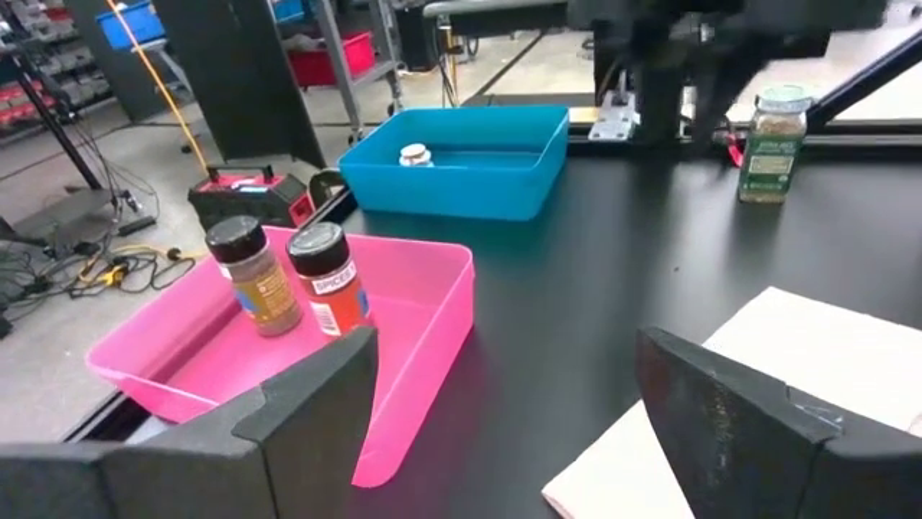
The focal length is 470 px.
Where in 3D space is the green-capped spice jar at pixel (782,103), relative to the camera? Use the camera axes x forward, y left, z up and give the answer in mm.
(428, -294, 149)
